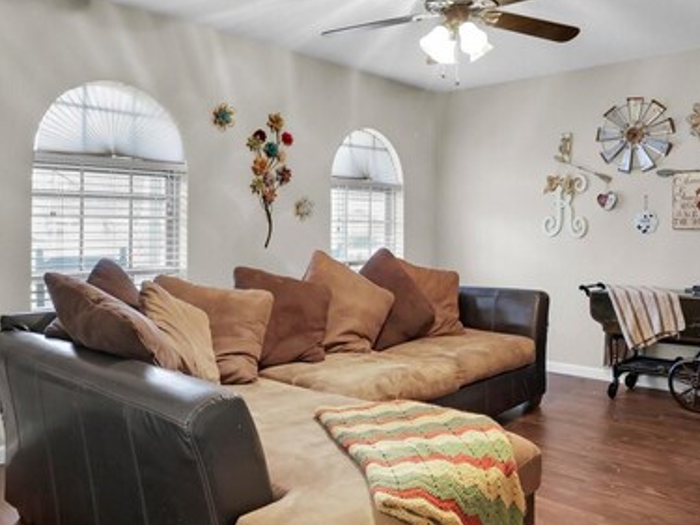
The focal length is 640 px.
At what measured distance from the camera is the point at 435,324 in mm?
4043

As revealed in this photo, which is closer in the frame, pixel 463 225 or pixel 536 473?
pixel 536 473

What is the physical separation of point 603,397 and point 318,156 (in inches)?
104

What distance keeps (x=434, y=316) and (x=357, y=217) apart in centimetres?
151

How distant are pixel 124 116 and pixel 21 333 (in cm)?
175

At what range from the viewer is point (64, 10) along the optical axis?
3431mm

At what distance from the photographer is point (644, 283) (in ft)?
15.1

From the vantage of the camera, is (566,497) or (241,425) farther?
(566,497)

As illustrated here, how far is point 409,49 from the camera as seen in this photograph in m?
4.39

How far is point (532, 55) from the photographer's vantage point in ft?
14.7

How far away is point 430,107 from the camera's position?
5.74 m

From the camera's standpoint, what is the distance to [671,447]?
130 inches

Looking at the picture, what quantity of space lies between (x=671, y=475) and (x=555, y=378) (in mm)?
1977

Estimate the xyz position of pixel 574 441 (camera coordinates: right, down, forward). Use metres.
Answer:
(1.21, 0.96, 3.42)

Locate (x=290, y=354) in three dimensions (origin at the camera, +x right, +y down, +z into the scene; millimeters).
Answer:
(-288, 449, 3209)

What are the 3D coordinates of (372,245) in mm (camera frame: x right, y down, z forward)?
(198, -145, 5409)

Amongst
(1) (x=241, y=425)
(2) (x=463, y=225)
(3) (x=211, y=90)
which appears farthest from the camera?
(2) (x=463, y=225)

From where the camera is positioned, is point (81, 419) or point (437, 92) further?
point (437, 92)

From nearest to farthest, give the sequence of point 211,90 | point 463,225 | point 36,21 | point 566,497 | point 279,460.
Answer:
point 279,460, point 566,497, point 36,21, point 211,90, point 463,225

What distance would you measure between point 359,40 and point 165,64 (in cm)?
124

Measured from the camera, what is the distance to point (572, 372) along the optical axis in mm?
4980

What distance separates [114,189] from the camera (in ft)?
12.3

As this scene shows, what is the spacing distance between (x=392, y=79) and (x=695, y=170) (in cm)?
243
